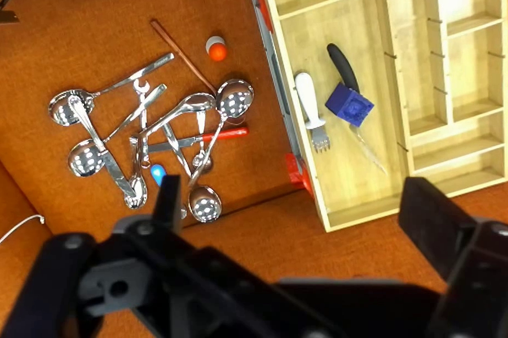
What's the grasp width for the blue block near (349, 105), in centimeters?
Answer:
5.4
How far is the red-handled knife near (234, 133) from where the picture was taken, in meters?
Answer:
0.716
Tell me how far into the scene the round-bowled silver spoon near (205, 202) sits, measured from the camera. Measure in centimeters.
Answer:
78.0
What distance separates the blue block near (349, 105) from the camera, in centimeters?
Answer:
53.1
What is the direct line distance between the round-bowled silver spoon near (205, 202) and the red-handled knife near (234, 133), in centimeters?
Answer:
15.8
